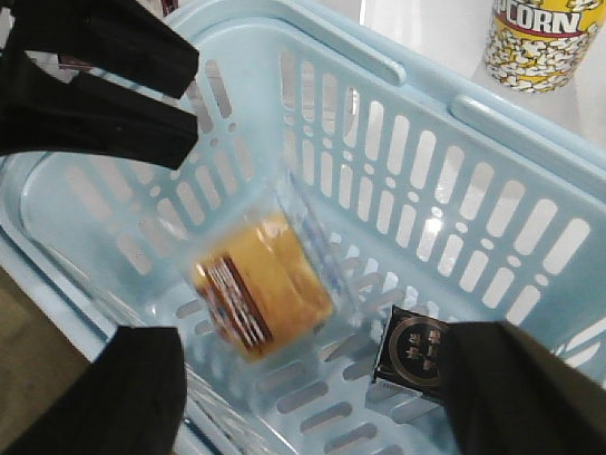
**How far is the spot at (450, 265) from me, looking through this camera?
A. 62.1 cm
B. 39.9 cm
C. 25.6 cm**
B.

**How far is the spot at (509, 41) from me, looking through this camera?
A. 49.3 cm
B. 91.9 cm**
A.

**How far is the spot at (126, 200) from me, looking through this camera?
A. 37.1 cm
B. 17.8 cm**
A.

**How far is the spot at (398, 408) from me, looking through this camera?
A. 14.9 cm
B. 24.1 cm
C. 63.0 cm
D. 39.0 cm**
D.

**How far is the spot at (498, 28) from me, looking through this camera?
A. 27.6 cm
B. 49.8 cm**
B.

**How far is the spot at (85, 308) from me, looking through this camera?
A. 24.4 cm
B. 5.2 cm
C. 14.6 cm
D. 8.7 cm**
A.

